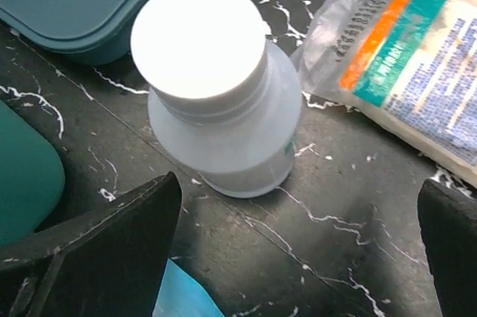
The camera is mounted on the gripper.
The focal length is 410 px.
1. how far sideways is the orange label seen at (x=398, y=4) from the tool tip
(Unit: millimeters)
45 right
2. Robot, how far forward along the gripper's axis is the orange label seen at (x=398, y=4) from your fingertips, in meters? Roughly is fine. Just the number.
0.08
